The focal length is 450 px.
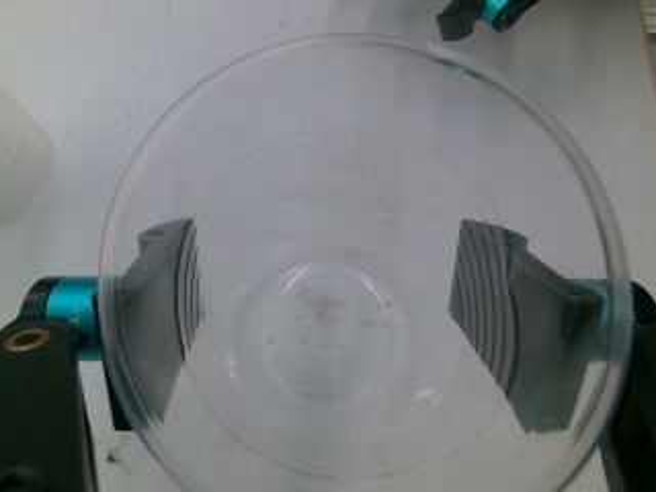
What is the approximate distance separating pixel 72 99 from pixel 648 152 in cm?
33.6

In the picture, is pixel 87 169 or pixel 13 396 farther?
pixel 87 169

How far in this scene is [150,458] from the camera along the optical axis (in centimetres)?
18.9

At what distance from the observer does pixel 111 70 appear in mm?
274

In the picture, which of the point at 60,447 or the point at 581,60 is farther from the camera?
the point at 581,60

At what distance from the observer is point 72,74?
272mm

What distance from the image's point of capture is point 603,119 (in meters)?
0.265

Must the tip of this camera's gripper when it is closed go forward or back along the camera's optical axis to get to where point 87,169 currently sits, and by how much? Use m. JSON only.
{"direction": "forward", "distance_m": 0.131}

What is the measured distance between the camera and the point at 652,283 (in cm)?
22.7

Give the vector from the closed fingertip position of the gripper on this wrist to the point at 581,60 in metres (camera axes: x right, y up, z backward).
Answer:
(0.153, 0.120, -0.168)

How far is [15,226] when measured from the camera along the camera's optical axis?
9.06 inches

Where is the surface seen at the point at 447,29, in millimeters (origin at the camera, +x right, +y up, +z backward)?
(60, 109, -230)

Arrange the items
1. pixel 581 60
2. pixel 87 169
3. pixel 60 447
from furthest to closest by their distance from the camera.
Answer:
pixel 581 60, pixel 87 169, pixel 60 447

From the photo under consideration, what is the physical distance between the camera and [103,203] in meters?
0.237

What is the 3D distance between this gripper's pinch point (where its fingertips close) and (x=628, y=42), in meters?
0.286

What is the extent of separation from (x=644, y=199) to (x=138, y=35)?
1.033 feet

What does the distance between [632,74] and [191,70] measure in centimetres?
26.5

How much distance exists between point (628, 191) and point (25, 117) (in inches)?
12.80

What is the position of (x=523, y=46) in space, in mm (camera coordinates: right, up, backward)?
(120, 124, -286)

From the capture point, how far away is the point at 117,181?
24.1 centimetres

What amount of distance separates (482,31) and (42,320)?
30.3cm

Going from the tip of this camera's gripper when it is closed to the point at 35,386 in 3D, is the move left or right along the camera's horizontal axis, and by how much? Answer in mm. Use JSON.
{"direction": "left", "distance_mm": 38}

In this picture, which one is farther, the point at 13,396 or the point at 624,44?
the point at 624,44

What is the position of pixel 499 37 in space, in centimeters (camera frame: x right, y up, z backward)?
(10.6, 13.1, -28.8)

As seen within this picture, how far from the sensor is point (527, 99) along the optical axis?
26.7cm

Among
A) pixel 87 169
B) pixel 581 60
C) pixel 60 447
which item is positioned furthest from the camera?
pixel 581 60

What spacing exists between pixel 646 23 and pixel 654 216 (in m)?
0.162
